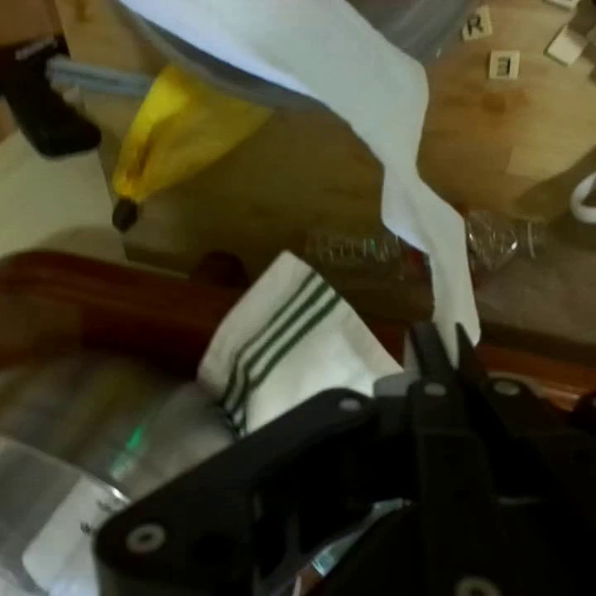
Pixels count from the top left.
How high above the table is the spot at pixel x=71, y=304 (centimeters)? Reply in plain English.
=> Measured up from the table, the spot at pixel x=71, y=304 is at 14.4 cm.
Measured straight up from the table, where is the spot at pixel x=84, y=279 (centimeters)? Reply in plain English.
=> Measured up from the table, the spot at pixel x=84, y=279 is at 11.9 cm.
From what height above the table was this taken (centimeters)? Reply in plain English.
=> The camera is 41.3 cm above the table.
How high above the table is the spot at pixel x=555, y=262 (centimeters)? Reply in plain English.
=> The spot at pixel x=555, y=262 is 0.0 cm above the table.
